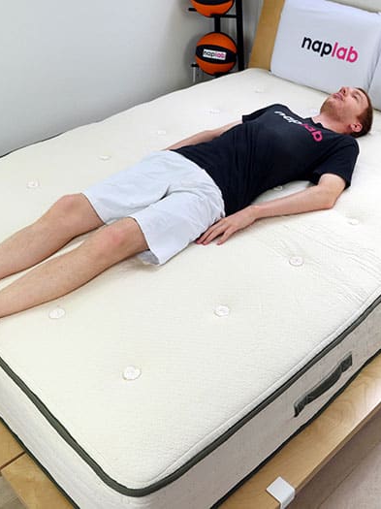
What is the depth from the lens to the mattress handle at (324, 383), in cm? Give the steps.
Edges: (293, 413), (352, 359)
True size across the line of sight: about 22.1 cm
Size in pixels = sqrt((352 - 293)^2 + (413 - 359)^2) = 80 px
Focal length: about 590 px
Distance from the camera = focal length * true size / size in pixels = 590 * 22.1 / 80 = 163.0 cm
